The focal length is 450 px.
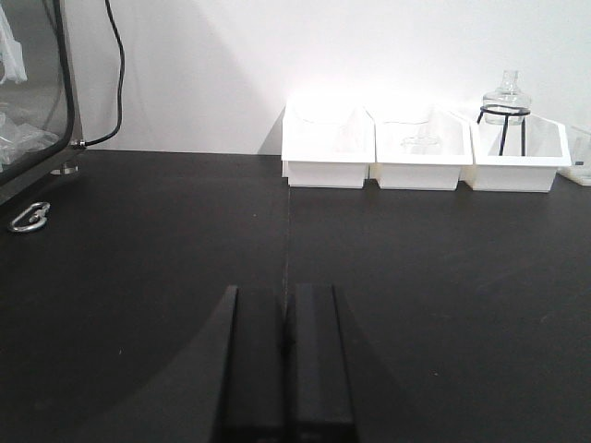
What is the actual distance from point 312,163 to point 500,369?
1.464 feet

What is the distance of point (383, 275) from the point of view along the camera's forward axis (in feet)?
1.666

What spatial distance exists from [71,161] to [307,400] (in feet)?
2.798

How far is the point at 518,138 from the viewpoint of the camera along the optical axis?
798mm

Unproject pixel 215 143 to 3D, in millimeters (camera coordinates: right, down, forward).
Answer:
(-144, -121, 959)

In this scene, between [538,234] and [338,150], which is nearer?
[538,234]

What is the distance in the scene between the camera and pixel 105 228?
60.5cm

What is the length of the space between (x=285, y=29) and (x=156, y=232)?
490 mm

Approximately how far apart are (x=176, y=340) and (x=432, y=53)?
74.2 cm

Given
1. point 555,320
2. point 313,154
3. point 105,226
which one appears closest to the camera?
point 555,320

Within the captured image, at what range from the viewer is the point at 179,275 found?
1.630 feet

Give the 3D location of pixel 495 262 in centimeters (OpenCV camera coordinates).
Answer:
(24.8, 7.2, 54.1)

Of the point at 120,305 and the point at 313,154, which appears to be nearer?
the point at 120,305

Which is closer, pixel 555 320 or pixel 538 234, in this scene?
pixel 555 320

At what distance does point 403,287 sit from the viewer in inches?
19.12

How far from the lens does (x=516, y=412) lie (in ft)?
1.091

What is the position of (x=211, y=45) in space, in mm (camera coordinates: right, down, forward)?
(-139, -299, 885)

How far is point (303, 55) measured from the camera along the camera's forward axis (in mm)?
893

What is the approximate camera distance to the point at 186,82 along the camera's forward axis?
2.992 feet

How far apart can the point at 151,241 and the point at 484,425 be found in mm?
409

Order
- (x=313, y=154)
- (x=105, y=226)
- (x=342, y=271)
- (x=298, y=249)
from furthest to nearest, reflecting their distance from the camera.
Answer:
(x=313, y=154)
(x=105, y=226)
(x=298, y=249)
(x=342, y=271)

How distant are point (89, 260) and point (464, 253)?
443mm

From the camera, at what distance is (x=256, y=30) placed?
2.873 ft
